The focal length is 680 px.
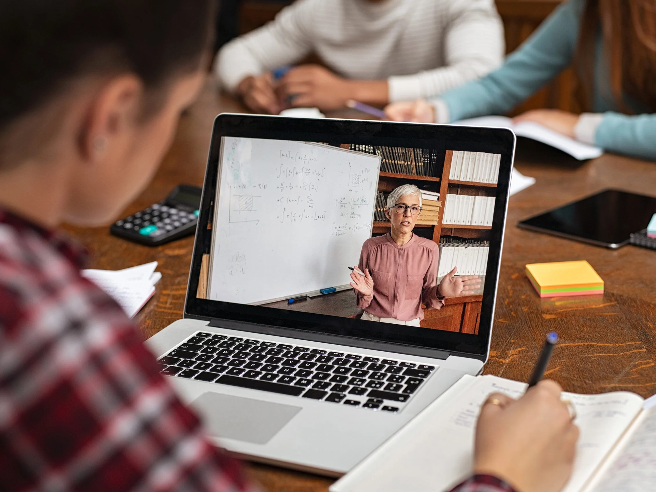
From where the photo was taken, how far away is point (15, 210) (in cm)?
37

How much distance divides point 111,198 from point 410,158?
36 centimetres

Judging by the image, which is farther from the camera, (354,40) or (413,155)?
(354,40)

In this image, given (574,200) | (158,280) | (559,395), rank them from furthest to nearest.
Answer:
1. (574,200)
2. (158,280)
3. (559,395)

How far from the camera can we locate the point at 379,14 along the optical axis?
212 centimetres

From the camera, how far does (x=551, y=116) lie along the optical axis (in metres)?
1.51

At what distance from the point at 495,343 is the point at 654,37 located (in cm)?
94

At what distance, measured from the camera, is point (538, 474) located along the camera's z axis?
447 mm

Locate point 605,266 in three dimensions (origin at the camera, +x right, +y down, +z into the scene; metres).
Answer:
(0.37, 0.03, 0.90)

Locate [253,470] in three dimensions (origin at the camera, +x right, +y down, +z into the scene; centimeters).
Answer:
(-6, 18, 53)

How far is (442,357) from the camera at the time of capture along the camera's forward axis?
0.66m

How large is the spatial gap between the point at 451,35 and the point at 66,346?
1.93m

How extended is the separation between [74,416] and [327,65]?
213 cm

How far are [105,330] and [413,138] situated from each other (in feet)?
1.50

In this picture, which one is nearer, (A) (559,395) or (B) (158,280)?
(A) (559,395)

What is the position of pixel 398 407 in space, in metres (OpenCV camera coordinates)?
(0.06, 0.14, 0.58)

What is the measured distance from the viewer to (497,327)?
76cm

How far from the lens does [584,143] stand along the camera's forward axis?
142 cm

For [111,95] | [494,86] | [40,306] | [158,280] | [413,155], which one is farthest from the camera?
[494,86]

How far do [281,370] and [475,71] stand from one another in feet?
4.96

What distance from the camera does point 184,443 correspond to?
12.6 inches

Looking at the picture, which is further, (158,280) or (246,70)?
(246,70)

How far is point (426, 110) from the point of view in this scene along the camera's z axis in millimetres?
1577
